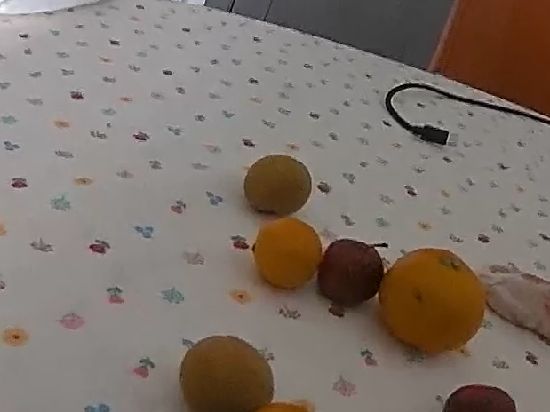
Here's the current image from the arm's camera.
Is the small orange at (x=285, y=246) less wide than 0.05 metres? Yep.
The small orange at (x=285, y=246) is the goal: which vertical direction on screen gets the kiwi at (x=226, y=378) there? up
